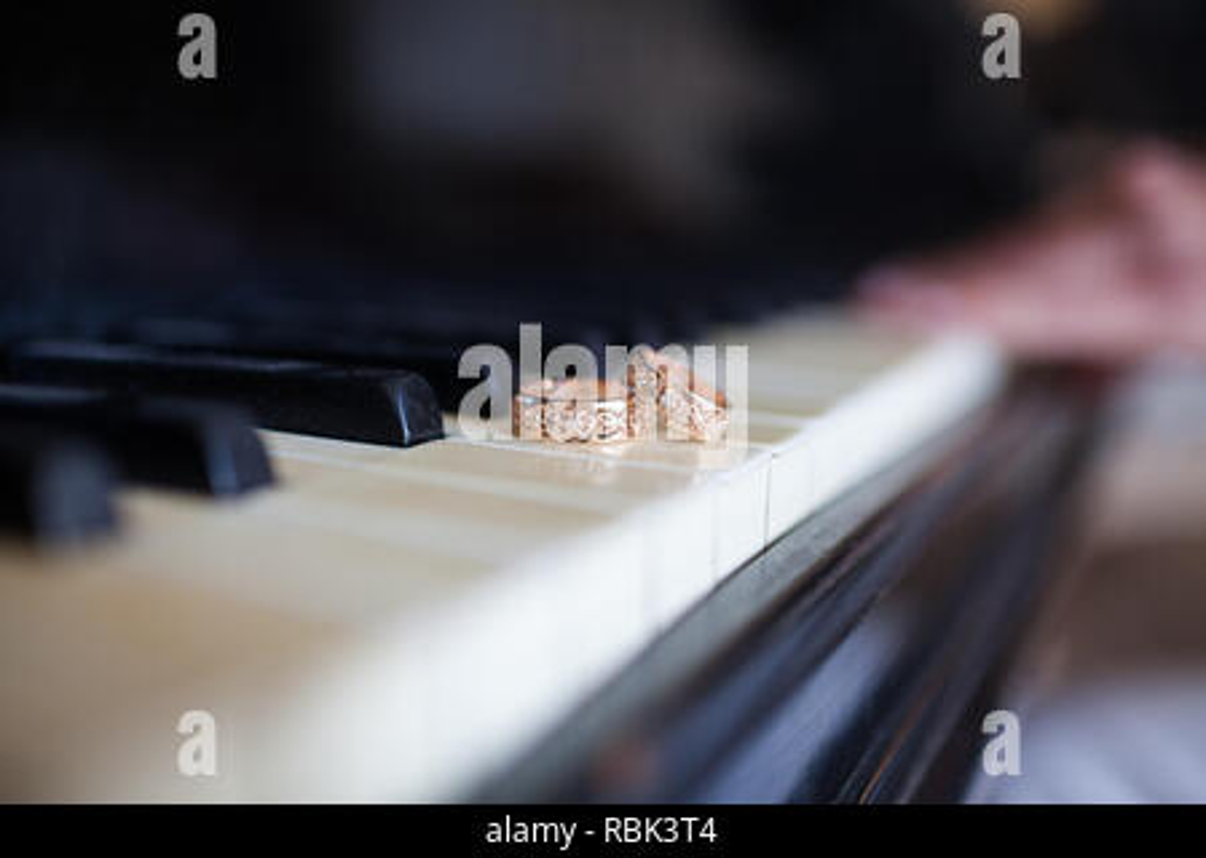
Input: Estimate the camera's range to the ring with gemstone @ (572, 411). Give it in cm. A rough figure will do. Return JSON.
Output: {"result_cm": 25}
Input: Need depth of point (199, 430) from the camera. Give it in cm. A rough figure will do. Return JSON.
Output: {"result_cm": 22}
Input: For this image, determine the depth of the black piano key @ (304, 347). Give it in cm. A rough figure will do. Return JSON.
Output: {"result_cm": 31}
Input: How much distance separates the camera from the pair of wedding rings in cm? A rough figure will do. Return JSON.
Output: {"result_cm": 26}
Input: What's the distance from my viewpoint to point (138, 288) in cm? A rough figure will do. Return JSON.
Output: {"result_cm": 37}
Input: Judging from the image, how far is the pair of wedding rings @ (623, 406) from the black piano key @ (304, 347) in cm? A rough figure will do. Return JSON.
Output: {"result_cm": 8}
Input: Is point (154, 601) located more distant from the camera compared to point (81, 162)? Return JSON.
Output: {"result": false}
